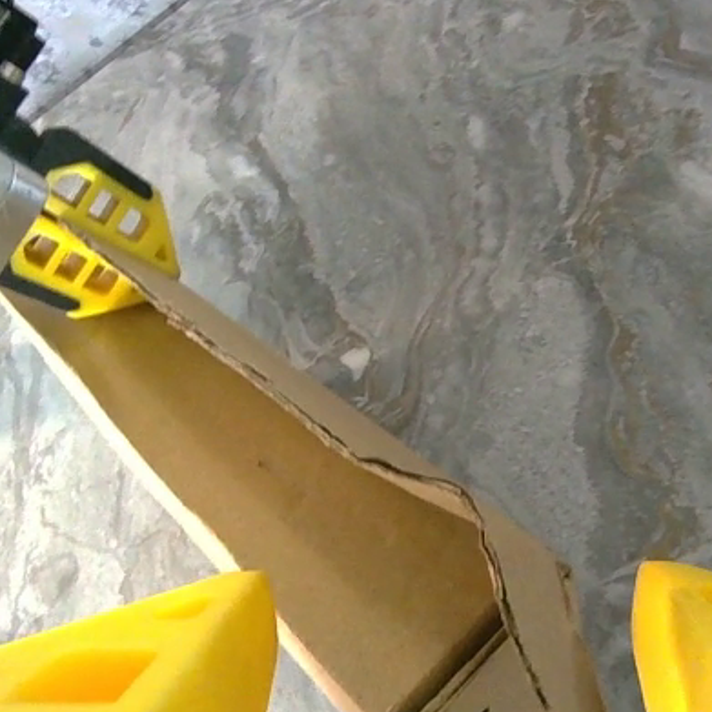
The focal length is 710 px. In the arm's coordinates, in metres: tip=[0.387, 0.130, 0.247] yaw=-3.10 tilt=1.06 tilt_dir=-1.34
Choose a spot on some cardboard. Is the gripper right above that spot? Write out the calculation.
Cardboard: at (427, 612)
Where the gripper would land: (544, 663)
Error right in the picture ≈ -0.025 m
Error up in the picture ≈ 0.012 m
Picture right, in the arm's axes = (cos(yaw), sin(yaw)) = (cos(-3.10), sin(-3.10)) = (-0.999, -0.042)
Picture up, in the arm's axes = (-sin(yaw), cos(yaw)) = (0.042, -0.999)
Move = error right × picture right + error up × picture up = -0.025 × (-0.999, -0.042) + 0.012 × (0.042, -0.999) = (0.025, -0.011) m
Goal = tip + move = (0.387, 0.130) + (0.025, -0.011) = (0.412, 0.119) m
Length of the move = √(0.025² + (-0.011)²) = 0.027 m
Lined up (within 0.02 m)? 0.027 ≥ 0.02, so no
